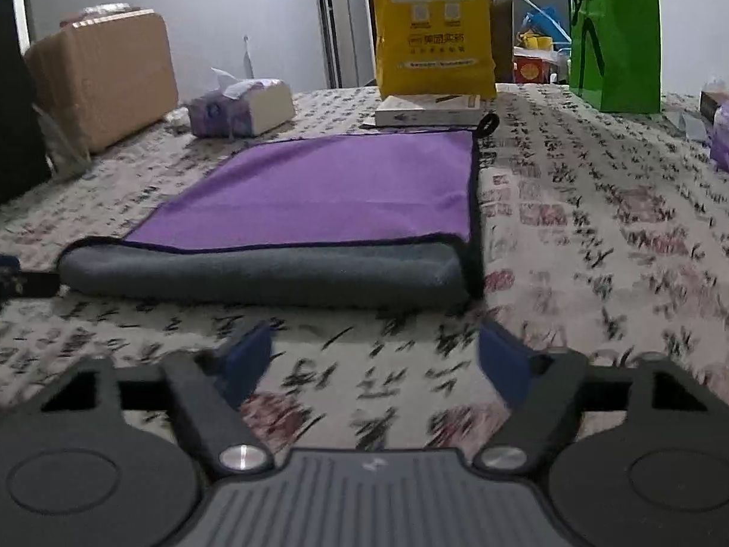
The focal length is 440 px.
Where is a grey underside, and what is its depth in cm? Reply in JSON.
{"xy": [422, 276], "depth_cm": 22.5}
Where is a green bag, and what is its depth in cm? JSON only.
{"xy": [614, 27], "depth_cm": 50.4}
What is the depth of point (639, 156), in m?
0.399
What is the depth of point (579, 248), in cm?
26.6
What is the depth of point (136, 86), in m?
0.720
